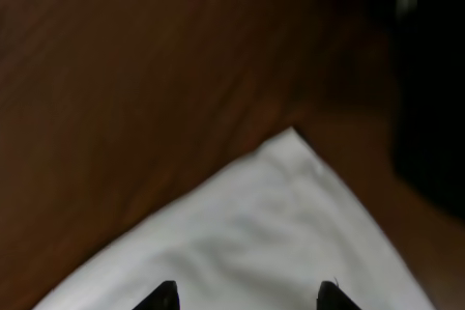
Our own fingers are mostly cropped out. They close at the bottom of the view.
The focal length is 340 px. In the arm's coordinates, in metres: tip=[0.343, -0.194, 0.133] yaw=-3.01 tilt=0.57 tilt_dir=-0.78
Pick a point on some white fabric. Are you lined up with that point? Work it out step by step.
White fabric: at (270, 232)
Spot straight below the gripper: (326, 239)
Gap right in the image: about -0.039 m
Gap up in the image: about 0.003 m
Image right, in the arm's axes = (cos(yaw), sin(yaw)) = (cos(-3.01), sin(-3.01)) = (-0.991, -0.131)
Image up, in the arm's axes = (-sin(yaw), cos(yaw)) = (0.131, -0.991)
Move = gap right * image right + gap up * image up = -0.039 * (-0.991, -0.131) + 0.003 * (0.131, -0.991) = (0.039, 0.002) m
Goal = tip + move = (0.343, -0.194) + (0.039, 0.002) = (0.382, -0.192) m
Distance to move = sqrt(0.039^2 + 0.002^2) = 0.039 m
Lined up (within 0.02 m)? 0.039 >= 0.02, so no
